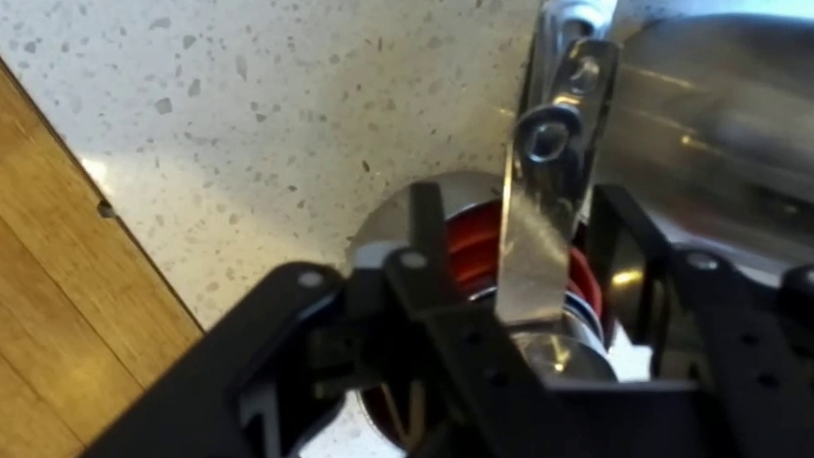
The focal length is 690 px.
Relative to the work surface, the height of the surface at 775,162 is 8.0 cm.
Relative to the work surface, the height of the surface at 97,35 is 0.0 cm.
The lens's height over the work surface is 21.0 cm.
